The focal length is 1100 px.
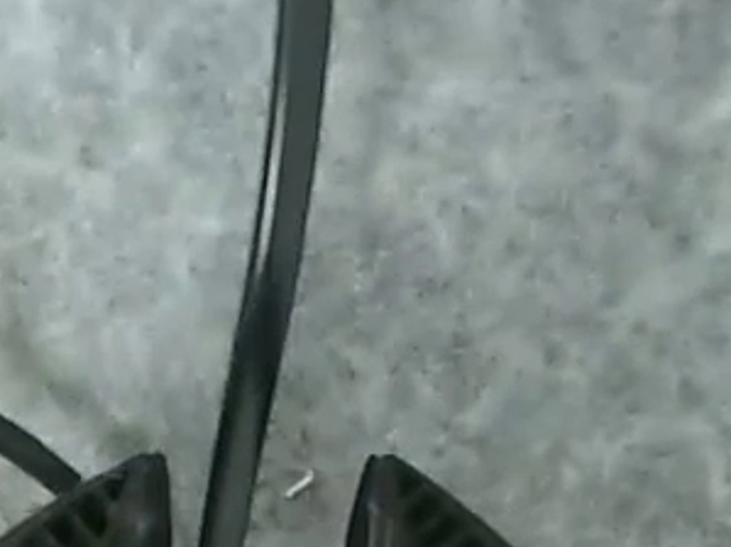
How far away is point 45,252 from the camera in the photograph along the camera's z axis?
4.87 inches

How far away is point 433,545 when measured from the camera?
0.11 m

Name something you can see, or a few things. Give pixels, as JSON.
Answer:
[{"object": "black cord", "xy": [284, 96]}]

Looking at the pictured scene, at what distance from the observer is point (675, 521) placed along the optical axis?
0.14m

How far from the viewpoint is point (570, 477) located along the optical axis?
13.7 centimetres

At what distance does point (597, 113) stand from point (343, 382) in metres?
0.04

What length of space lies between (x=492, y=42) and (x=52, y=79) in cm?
4.9

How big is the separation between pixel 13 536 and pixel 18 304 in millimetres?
29

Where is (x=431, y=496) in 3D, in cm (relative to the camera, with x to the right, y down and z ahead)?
(0.7, 2.4, 11.8)

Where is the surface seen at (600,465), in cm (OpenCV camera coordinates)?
(2.8, 2.3, 13.7)

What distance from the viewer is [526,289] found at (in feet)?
0.43

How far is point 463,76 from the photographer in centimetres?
12.6

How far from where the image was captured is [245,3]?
12.1cm

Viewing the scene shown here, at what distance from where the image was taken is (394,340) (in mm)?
131

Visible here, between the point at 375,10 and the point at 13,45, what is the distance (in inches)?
1.57
